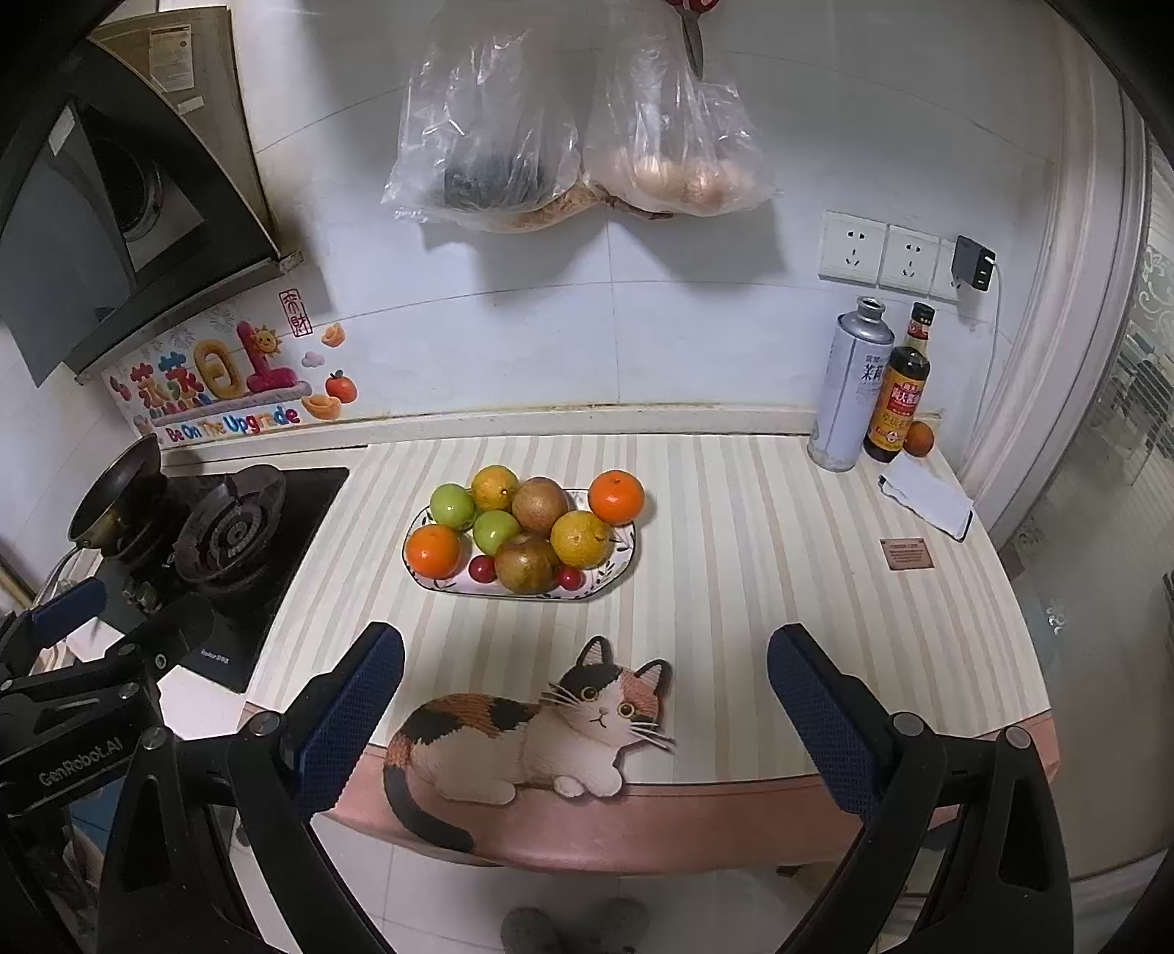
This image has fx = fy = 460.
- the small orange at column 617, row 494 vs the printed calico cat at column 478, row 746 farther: the small orange
